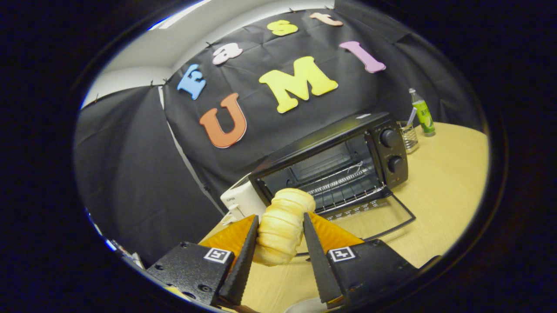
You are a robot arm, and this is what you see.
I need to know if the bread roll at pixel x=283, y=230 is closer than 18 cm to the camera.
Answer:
yes
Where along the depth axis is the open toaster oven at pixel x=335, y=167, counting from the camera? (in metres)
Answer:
0.407 m
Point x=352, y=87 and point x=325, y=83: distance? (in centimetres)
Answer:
13.5 cm
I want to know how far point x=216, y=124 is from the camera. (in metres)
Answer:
0.759 m
